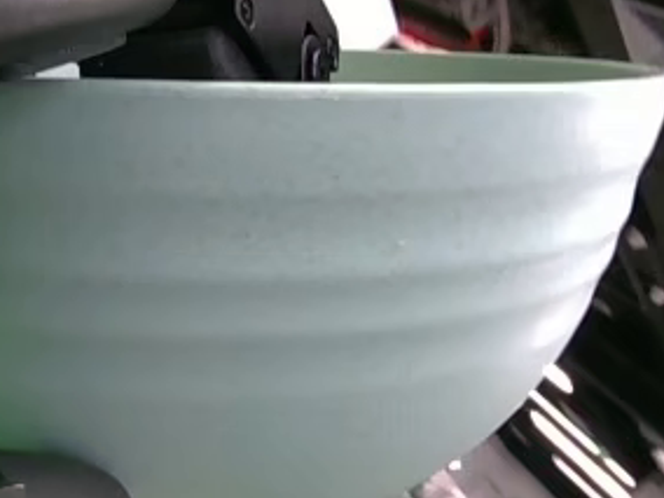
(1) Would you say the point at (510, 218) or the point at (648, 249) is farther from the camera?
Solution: the point at (648, 249)
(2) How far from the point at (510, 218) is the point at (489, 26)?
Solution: 617.6 centimeters
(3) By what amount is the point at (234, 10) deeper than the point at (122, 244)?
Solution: 2.1 centimeters
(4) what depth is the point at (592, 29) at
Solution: 513.8 centimeters
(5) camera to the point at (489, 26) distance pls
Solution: 607.4 centimeters
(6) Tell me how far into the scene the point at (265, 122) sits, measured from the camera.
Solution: 12.0 centimeters
